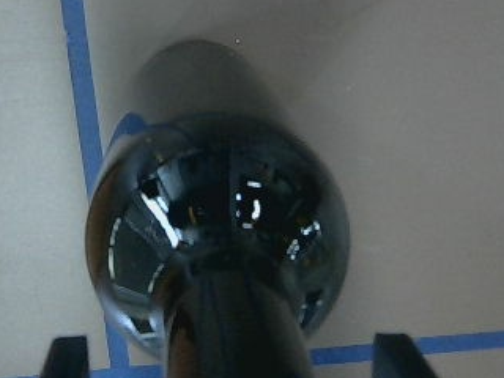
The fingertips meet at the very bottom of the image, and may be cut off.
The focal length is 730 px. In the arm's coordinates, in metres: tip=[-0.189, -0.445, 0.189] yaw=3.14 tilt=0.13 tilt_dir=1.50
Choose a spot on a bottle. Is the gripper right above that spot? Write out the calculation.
Bottle: at (219, 243)
Going straight down, the gripper lands at: (202, 136)
Error right in the image ≈ -0.001 m
Error up in the image ≈ 0.023 m (measured parallel to the ground, though from here the point appears below the landing spot)
Image right, in the arm's axes = (cos(yaw), sin(yaw)) = (cos(3.14), sin(3.14)) = (-1.000, 0.002)
Image up, in the arm's axes = (-sin(yaw), cos(yaw)) = (-0.002, -1.000)
Move = error right * image right + error up * image up = -0.001 * (-1.000, 0.002) + 0.023 * (-0.002, -1.000) = (0.001, -0.023) m
Target = tip + move = (-0.189, -0.445) + (0.001, -0.023) = (-0.188, -0.468) m
Distance to move = sqrt(0.001^2 + (-0.023)^2) = 0.023 m
Lined up (within 0.02 m)? 0.023 >= 0.02, so no
